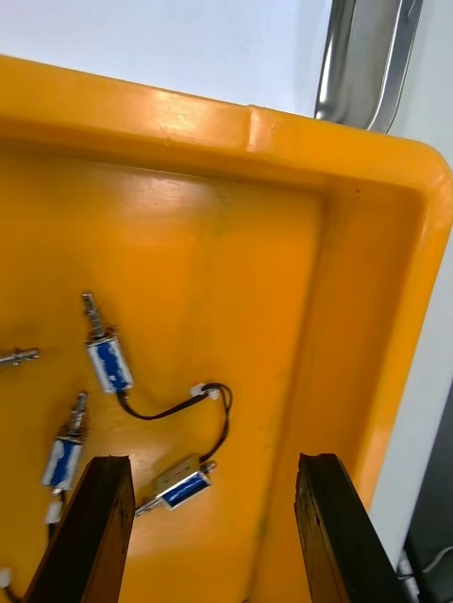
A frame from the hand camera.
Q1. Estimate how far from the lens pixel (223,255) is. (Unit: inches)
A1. 7.8in

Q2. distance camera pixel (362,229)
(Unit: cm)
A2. 18.6cm

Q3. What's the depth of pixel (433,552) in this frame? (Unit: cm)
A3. 34.4cm

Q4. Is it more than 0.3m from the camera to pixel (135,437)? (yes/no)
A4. no

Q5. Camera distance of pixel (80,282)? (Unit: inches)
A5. 7.2in

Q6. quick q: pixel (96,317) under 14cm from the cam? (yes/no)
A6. no

